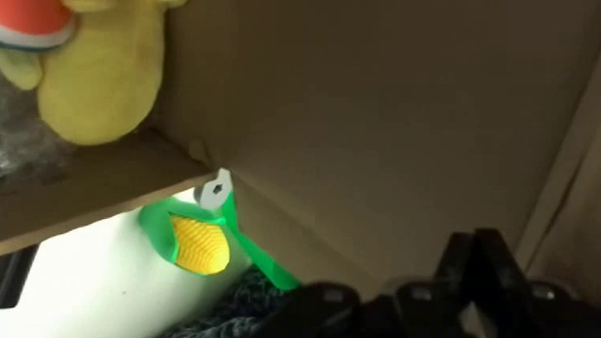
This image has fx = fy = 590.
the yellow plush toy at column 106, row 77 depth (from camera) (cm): 26.2
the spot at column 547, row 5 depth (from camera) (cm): 15.4
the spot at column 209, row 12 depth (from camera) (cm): 27.8
